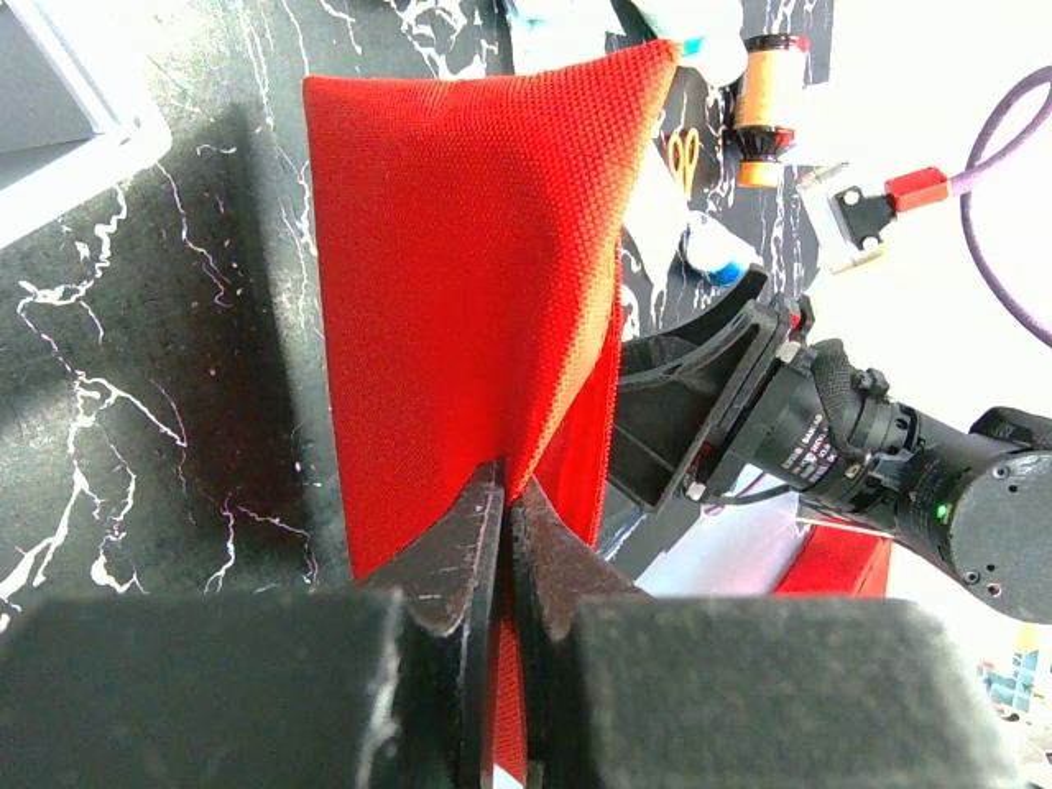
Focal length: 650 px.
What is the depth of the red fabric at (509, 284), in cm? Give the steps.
Real size ≈ 7.9 cm
Edges: (491, 77), (526, 480)
Size in the image = √((526 − 491)² + (480 − 77)²) = 405 px
Depth = focal length × real size / size in the image = 650 × 7.9 / 405 = 12.7 cm
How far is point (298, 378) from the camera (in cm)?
24.8
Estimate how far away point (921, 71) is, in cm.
59.9
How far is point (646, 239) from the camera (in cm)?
41.4
